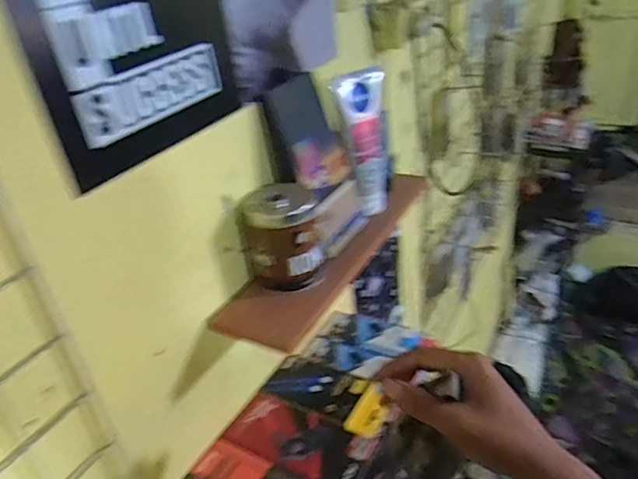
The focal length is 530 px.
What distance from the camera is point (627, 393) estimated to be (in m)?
2.006

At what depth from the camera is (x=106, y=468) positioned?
1.459 feet

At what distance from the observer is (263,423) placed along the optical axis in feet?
1.920

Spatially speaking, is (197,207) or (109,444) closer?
(109,444)

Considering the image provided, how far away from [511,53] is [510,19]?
21.6cm

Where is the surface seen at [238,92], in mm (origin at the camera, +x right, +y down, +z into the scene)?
(-81, -148, 527)

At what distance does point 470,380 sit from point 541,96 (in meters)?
1.871

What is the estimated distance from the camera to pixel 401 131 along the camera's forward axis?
3.168 ft

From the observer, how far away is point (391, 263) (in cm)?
97.3

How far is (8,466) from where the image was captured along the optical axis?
0.365 meters

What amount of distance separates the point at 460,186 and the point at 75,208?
106.6 cm

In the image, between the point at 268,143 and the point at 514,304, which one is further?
the point at 514,304

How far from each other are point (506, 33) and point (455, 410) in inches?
47.51

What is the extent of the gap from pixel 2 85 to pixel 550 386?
205.3 centimetres

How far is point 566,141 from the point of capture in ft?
7.139

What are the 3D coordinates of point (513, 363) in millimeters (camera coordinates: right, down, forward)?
(739, 473, 2004)

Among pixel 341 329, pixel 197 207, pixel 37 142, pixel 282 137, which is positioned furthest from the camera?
pixel 341 329

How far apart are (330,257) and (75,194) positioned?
0.954 feet

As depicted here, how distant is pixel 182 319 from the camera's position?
50.3 centimetres

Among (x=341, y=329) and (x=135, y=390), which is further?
(x=341, y=329)

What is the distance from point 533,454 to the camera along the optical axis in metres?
0.382

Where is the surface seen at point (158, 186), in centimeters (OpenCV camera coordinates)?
(-13.8, -4.6, 45.2)

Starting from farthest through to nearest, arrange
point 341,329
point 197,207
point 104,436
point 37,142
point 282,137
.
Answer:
point 341,329 > point 282,137 > point 197,207 > point 104,436 > point 37,142
